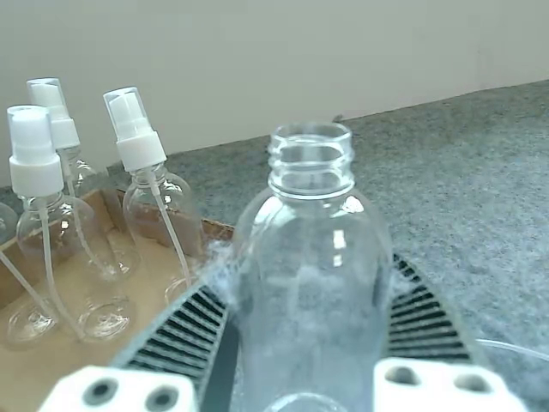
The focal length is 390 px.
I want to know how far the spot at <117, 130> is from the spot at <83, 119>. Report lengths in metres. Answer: 0.244m or so.
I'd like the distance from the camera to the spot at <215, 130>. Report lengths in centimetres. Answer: 45.5cm from the camera.
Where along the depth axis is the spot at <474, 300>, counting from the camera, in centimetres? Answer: Depth: 25.2cm.
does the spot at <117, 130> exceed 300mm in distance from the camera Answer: No
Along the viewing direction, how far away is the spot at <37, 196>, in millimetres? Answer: About 197mm.
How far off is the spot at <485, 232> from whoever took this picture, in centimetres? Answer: I'd estimate 30.4cm.
